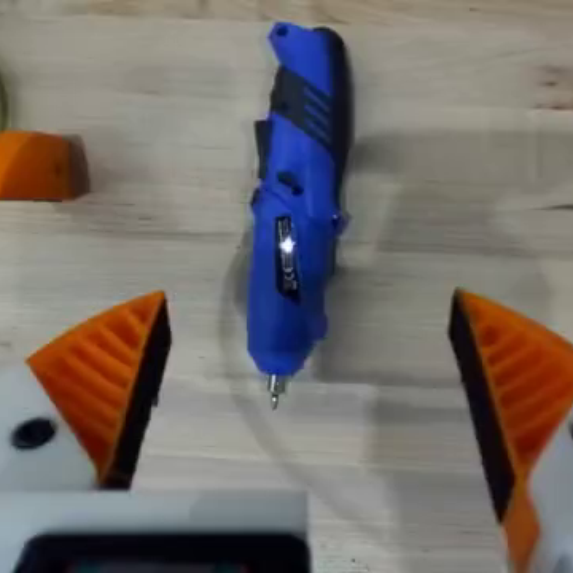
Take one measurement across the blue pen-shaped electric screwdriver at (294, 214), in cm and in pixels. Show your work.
Physical size ≈ 5.4 cm
Edges: (253, 213), (345, 217)
Size in pixels = √((345 - 253)² + (217 - 213)²) = 92 px
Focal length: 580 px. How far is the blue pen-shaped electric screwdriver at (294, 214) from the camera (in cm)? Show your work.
Depth = focal length · physical size / size in pixels = 580 · 5.4 / 92 = 34.0 cm
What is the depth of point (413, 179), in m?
0.364
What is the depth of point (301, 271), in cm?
33.1
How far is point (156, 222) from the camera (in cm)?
37.4
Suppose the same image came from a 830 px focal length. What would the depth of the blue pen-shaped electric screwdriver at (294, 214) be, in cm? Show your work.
Depth = focal length · physical size / size in pixels = 830 · 5.4 / 92 = 48.7 cm
